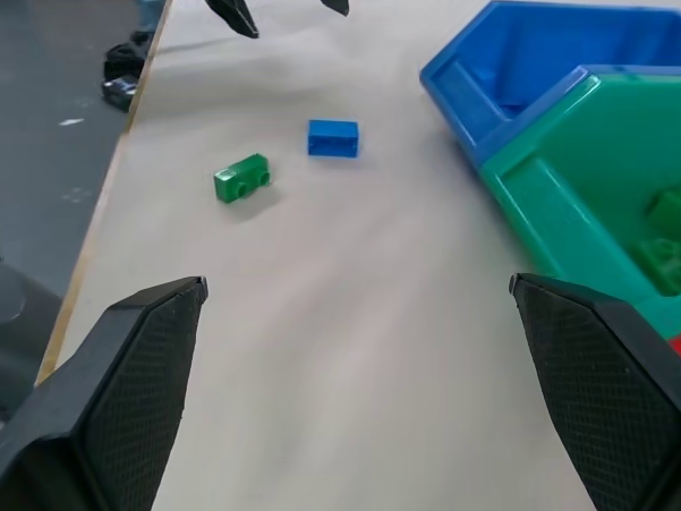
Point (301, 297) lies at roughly 0.195 meters from the camera.
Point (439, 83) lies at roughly 0.287 meters from the camera.
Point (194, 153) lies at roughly 0.270 meters from the camera.
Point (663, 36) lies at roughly 0.298 meters from the camera.
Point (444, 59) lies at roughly 0.293 meters from the camera.
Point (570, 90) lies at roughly 0.203 meters from the camera.
